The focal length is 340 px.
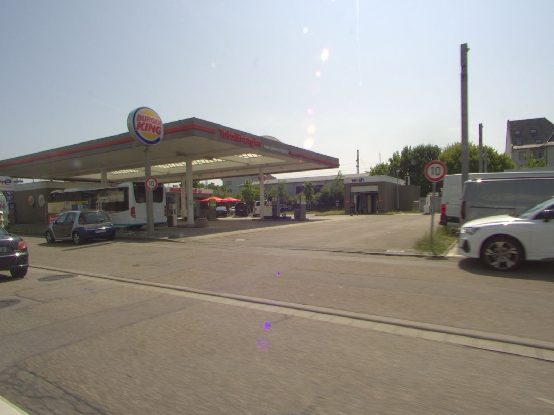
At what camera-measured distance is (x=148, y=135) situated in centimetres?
1709

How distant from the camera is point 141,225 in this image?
81.6 feet

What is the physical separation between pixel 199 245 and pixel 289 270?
5.90 m

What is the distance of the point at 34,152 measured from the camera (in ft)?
90.2

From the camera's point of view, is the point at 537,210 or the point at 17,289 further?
the point at 537,210

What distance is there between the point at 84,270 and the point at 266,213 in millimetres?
23264

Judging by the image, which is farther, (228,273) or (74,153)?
(74,153)

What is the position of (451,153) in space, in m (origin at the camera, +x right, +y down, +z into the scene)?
(29.78, -8.87, 57.38)

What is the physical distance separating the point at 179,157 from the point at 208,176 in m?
15.4

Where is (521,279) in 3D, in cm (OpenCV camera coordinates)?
(470, 132, 636)

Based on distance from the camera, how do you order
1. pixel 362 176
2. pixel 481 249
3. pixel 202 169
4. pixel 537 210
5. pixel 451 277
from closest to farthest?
pixel 451 277, pixel 481 249, pixel 537 210, pixel 202 169, pixel 362 176

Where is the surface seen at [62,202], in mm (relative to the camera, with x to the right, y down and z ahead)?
(-14354, -338, 23210)

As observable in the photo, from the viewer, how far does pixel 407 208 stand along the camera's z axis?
145ft

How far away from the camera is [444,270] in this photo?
23.9ft

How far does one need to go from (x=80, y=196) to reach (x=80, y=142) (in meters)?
3.90

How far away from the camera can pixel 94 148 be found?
22.8 metres

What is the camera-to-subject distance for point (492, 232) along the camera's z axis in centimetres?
706

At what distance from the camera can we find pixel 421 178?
5979cm

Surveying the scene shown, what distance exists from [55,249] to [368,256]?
469 inches

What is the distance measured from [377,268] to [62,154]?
83.1 feet

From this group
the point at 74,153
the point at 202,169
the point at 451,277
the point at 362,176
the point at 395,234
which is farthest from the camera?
the point at 362,176

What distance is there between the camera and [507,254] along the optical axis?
6920mm

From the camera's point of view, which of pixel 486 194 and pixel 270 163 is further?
pixel 270 163
